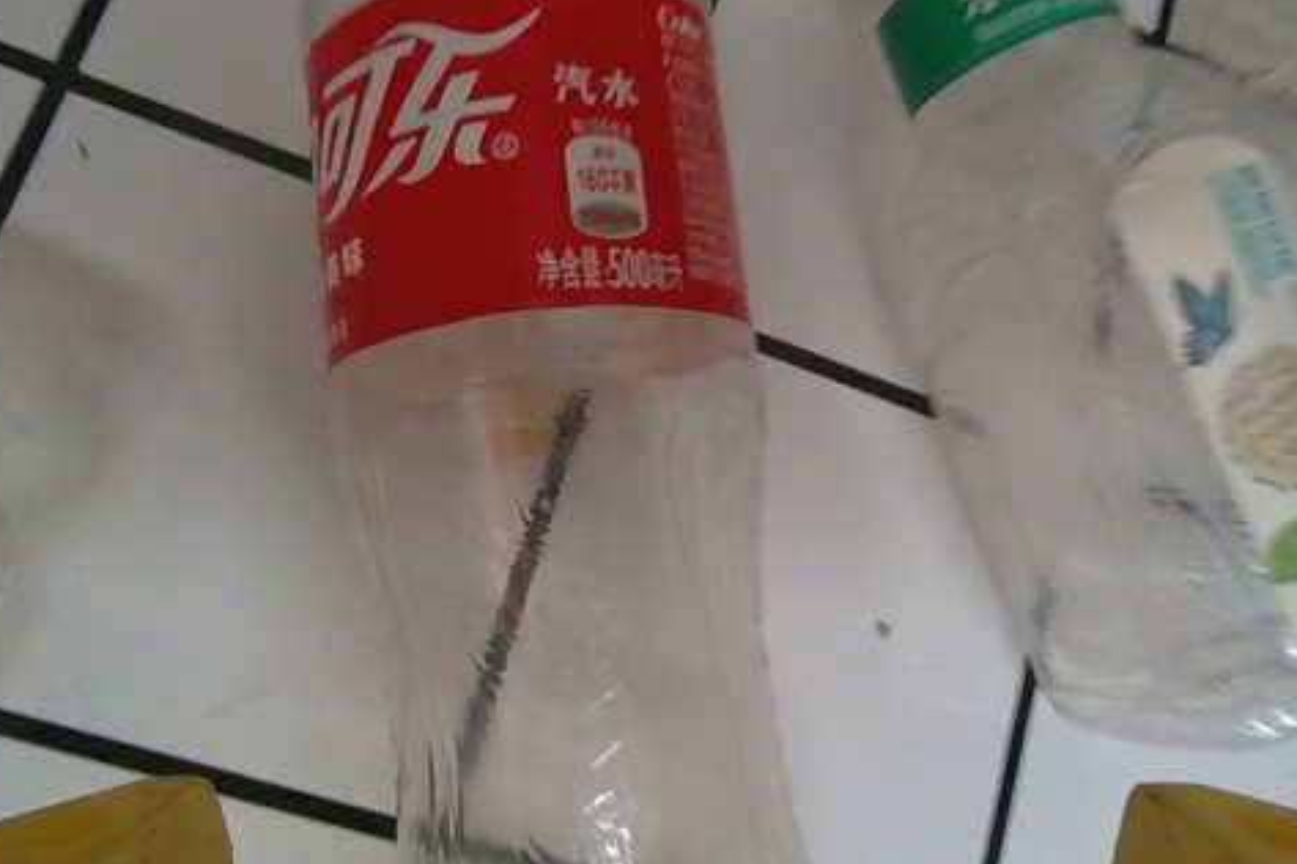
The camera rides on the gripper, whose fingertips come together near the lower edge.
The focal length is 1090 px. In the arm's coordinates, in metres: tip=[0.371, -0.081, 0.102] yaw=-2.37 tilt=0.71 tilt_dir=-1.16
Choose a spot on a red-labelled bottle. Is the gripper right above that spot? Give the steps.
Red-labelled bottle: at (530, 187)
Spot straight below the gripper: (506, 745)
Error right in the image ≈ -0.009 m, after correcting for the viewing angle (in raw pixels, the point is right of the landing spot)
Error up in the image ≈ 0.071 m
Image right, in the arm's axes = (cos(yaw), sin(yaw)) = (cos(-2.37), sin(-2.37)) = (-0.717, -0.697)
Image up, in the arm's axes = (-sin(yaw), cos(yaw)) = (0.697, -0.717)
Move = error right × image right + error up × image up = -0.009 × (-0.717, -0.697) + 0.071 × (0.697, -0.717) = (0.056, -0.045) m
New position = tip + move = (0.371, -0.081) + (0.056, -0.045) = (0.427, -0.126) m
Length of the move = √(0.056² + (-0.045)²) = 0.072 m
Lined up (within 0.02 m)? 0.072 ≥ 0.02, so no
